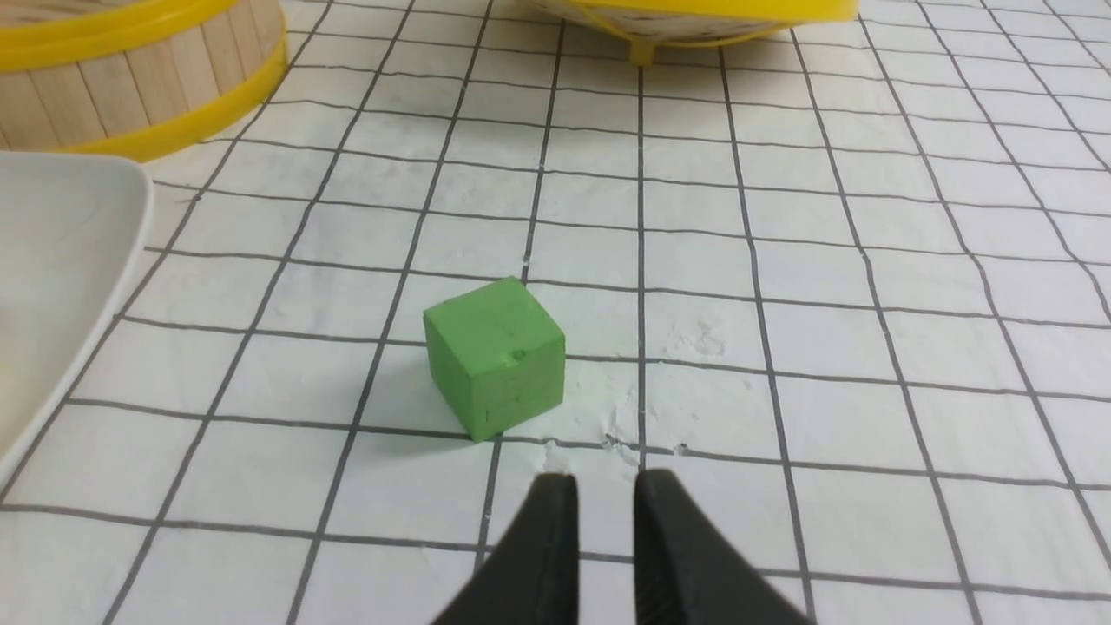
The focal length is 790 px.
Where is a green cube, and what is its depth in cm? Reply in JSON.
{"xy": [495, 354], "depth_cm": 24.1}
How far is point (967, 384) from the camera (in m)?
0.289
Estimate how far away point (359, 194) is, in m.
0.355
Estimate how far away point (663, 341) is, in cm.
29.7
